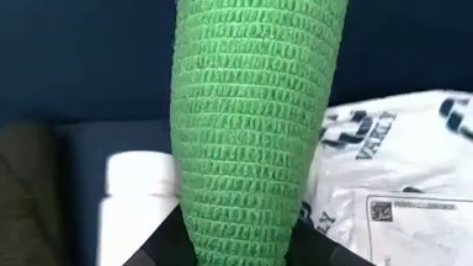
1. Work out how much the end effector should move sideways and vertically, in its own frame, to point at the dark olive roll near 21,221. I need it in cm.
Left: 8.5 centimetres, down: 4.3 centimetres
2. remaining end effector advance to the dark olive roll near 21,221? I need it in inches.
2.5 inches
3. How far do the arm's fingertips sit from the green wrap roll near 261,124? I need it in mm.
42 millimetres
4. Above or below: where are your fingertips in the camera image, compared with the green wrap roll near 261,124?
Below
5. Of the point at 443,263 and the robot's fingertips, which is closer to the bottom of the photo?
The point at 443,263
